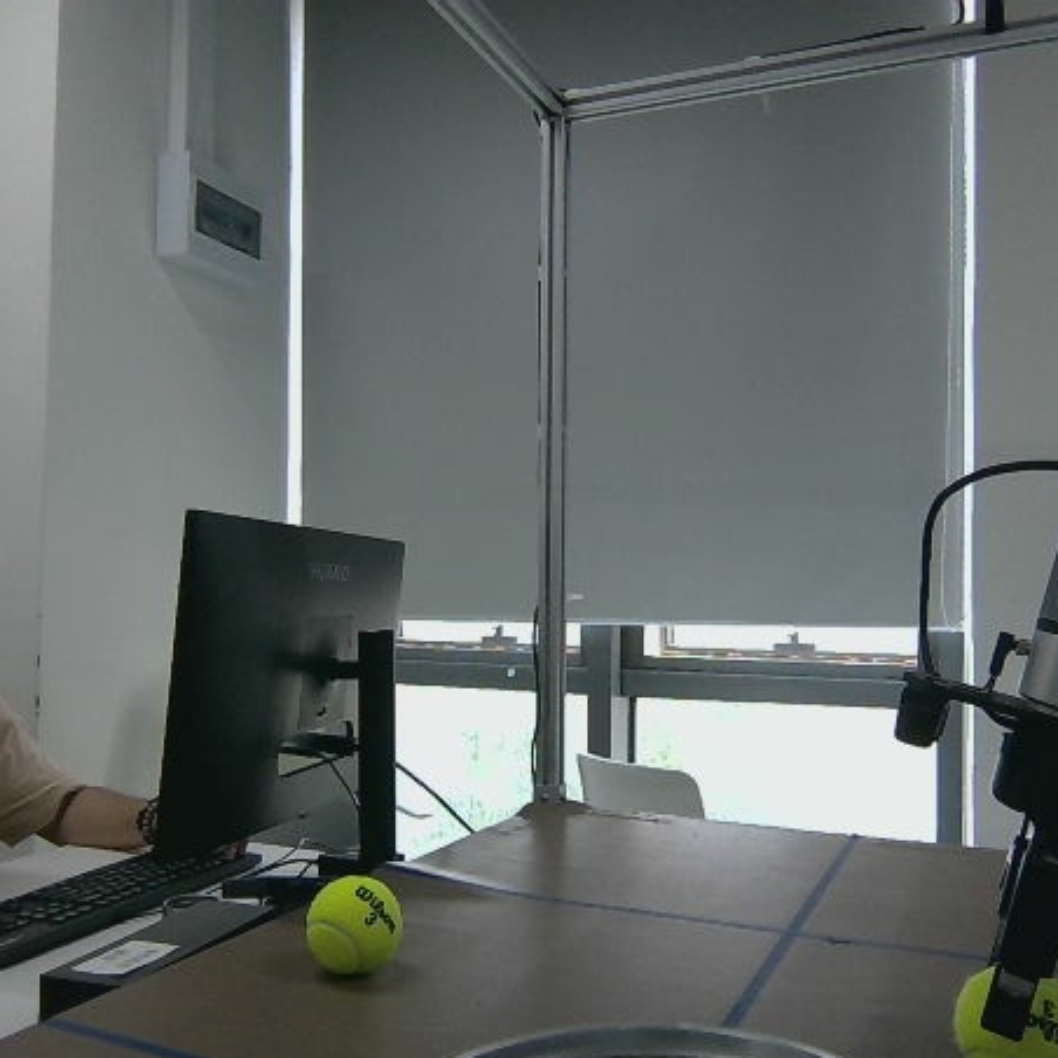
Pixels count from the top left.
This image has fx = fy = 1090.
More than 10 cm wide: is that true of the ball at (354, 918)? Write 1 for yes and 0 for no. 0
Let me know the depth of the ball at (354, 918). 76.7 cm
